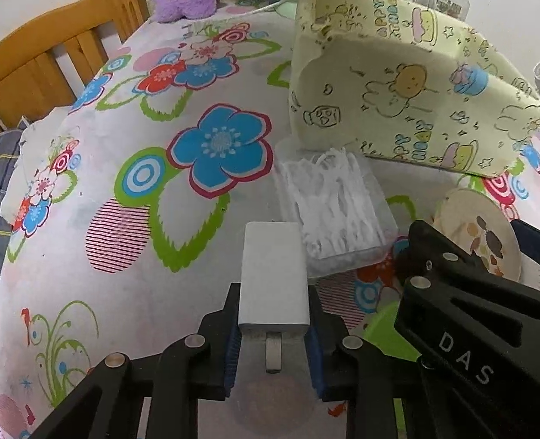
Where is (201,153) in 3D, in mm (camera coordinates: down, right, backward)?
(-52, -53, -196)

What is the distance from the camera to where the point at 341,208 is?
0.154 metres

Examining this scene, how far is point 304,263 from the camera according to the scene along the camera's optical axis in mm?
103

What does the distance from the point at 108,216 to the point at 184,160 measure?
0.241ft

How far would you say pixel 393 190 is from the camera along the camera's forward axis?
0.585 ft

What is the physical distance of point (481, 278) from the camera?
0.215 feet

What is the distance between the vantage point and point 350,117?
0.154m

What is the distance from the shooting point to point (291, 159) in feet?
0.626

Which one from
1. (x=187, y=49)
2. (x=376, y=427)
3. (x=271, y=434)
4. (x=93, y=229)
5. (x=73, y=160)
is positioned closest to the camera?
(x=376, y=427)

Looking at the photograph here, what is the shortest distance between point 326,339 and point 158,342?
105 mm

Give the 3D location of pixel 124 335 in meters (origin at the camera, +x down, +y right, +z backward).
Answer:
(0.071, -0.089, -0.134)

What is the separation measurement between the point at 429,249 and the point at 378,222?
44 millimetres

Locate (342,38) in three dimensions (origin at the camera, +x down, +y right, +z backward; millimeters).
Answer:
(-89, 35, -104)

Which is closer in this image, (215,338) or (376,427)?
(376,427)

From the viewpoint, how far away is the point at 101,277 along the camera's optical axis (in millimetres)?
151

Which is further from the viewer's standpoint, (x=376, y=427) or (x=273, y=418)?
(x=273, y=418)

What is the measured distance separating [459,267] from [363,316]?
0.077 metres

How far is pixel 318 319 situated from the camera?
89 mm

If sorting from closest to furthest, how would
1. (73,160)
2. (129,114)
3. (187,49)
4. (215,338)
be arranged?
(215,338)
(73,160)
(129,114)
(187,49)

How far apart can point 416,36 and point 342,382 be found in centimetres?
30.7

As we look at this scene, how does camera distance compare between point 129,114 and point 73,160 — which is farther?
point 129,114

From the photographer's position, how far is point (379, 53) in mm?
108

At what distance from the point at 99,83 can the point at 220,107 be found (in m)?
0.209
